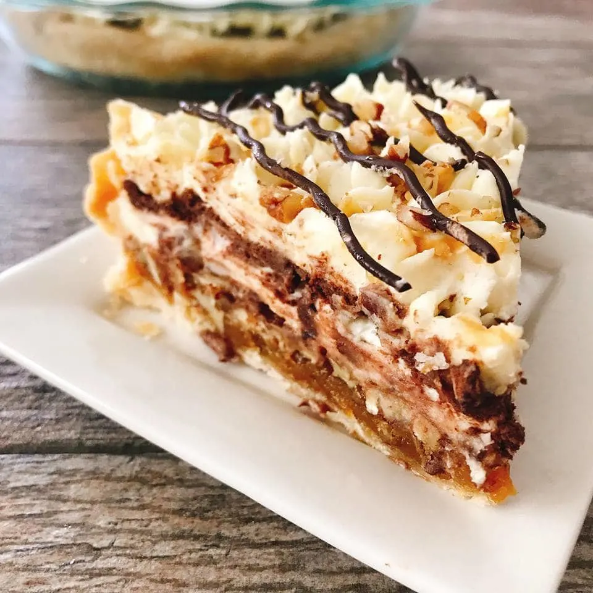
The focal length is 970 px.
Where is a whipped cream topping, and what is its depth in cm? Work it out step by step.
Location: (366, 201)
Edge pixels: (113, 102), (517, 263)
Apparent size = √((517 − 113)² + (263 − 102)²) = 435 px
Actual size ≈ 9.5 cm
Distance = focal length × actual size / apparent size = 970 × 9.5 / 435 = 21.2 cm
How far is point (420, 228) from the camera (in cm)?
19.5
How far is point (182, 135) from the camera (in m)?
0.232
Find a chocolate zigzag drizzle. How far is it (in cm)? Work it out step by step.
Location: (382, 168)
Edge pixels: (256, 94), (499, 257)
Apparent size = √((499 − 256)² + (257 − 94)²) = 293 px
Actual size ≈ 6.2 cm
Distance = focal length × actual size / apparent size = 970 × 6.2 / 293 = 20.5 cm
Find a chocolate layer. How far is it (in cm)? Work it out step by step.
Location: (306, 304)
Edge pixels: (124, 186), (522, 430)
Apparent size = √((522 − 124)² + (430 − 186)²) = 467 px
Actual size ≈ 10.3 cm
Distance = focal length × actual size / apparent size = 970 × 10.3 / 467 = 21.4 cm
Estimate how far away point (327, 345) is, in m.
0.217
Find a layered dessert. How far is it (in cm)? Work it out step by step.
Location: (341, 254)
Edge pixels: (110, 106), (521, 372)
Apparent size = √((521 − 110)² + (372 − 106)²) = 490 px
Actual size ≈ 10.8 cm
Distance = focal length × actual size / apparent size = 970 × 10.8 / 490 = 21.4 cm
